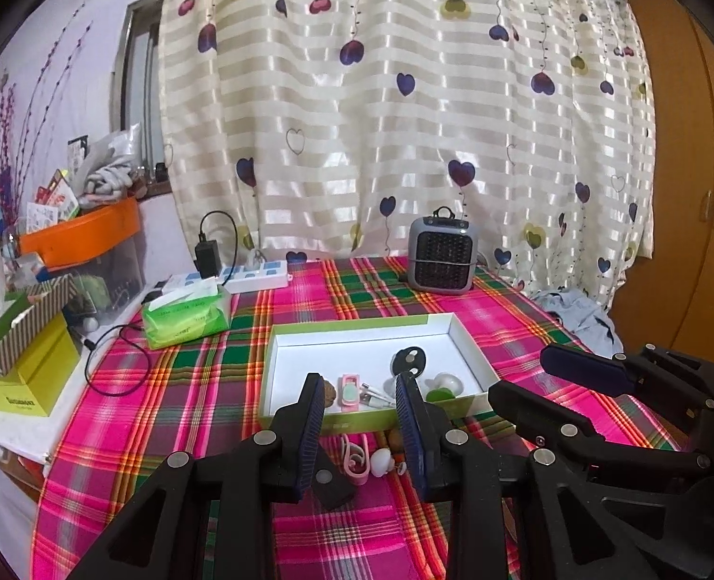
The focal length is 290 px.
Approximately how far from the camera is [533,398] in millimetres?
100

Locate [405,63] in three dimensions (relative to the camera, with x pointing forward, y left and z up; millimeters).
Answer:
(452, -93, 456)

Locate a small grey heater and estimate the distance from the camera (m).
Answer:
[442, 257], 0.477 m

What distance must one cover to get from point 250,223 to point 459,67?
0.568 meters

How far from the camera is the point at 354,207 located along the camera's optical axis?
0.601 metres

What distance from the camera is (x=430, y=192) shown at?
24.30 inches

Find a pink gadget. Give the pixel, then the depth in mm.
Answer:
[348, 391], 277 mm

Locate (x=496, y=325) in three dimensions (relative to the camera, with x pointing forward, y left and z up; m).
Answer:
(0.419, -0.217, -0.054)

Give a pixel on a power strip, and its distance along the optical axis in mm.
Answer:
(253, 276), 518 mm

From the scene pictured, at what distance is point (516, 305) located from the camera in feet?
1.571

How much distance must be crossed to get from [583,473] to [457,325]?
316 mm

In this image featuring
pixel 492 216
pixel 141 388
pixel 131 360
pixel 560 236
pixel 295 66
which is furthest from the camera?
pixel 560 236

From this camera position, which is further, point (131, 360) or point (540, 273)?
point (540, 273)

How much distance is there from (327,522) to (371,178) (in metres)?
0.558

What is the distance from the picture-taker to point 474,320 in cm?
43.7

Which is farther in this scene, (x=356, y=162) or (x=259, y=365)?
(x=356, y=162)

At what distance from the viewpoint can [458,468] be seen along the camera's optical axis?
6.6cm

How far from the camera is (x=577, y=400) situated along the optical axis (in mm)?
267

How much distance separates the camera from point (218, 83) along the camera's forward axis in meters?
0.394

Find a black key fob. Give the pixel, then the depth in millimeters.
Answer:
(409, 359), 317 millimeters

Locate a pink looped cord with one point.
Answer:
(355, 457)

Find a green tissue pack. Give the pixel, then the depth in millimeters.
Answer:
[186, 314], 377 millimeters

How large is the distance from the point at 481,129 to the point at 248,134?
18.98 inches
